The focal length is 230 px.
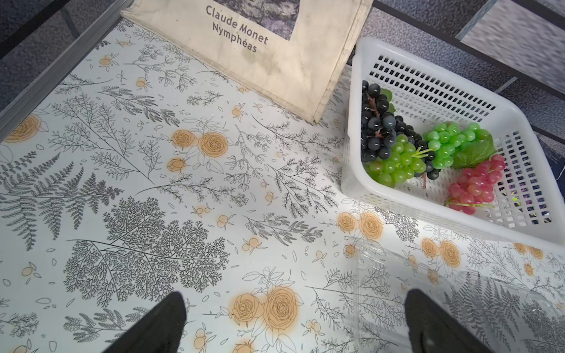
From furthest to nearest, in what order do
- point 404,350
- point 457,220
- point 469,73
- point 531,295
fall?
point 469,73 → point 531,295 → point 404,350 → point 457,220

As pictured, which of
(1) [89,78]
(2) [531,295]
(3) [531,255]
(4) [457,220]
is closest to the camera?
(4) [457,220]

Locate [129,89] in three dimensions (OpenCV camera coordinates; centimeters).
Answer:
(-21.6, -11.6, 32.9)

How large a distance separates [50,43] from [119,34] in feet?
0.32

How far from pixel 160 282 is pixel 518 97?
0.76 m

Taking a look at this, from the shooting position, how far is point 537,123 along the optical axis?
0.53 metres

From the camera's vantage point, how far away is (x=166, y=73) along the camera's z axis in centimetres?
35.4

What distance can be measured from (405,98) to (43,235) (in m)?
0.54

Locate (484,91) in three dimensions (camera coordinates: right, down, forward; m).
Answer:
(0.358, -0.141, 0.382)

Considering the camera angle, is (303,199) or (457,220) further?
(303,199)

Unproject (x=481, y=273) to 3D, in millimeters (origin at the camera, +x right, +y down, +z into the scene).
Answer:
(325, 148, 360)

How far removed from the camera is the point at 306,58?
34.7 centimetres

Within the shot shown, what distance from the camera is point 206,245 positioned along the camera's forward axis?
0.904 ft

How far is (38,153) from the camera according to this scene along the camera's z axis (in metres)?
0.27

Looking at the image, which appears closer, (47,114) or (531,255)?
(47,114)

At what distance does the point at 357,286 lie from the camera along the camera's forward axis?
0.30m

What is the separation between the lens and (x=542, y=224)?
0.32 meters

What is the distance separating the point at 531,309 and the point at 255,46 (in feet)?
1.97

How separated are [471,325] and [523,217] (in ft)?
0.60

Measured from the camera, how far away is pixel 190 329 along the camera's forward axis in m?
0.24

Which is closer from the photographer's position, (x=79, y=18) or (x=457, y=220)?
(x=457, y=220)

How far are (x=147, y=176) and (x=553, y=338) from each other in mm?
648

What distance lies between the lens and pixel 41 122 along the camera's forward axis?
283 millimetres
